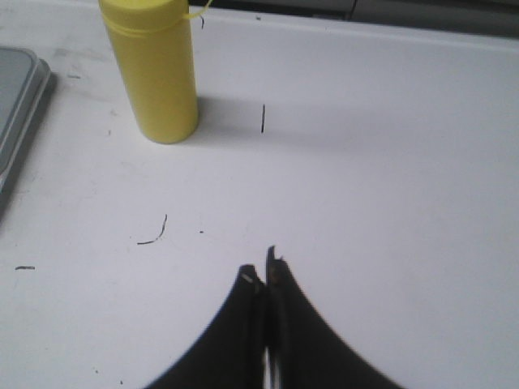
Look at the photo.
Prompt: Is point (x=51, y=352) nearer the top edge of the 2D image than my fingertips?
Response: No.

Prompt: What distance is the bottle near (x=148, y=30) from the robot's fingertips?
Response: Distance from the claw tips to the bottle near (x=148, y=30) is estimated at 9 in.

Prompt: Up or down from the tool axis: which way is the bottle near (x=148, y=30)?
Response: For pointing at the bottle near (x=148, y=30), the required vertical shift in the end effector's frame is up.

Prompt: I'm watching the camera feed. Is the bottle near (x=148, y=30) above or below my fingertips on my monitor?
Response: In the photo, the bottle near (x=148, y=30) is above the fingertips.

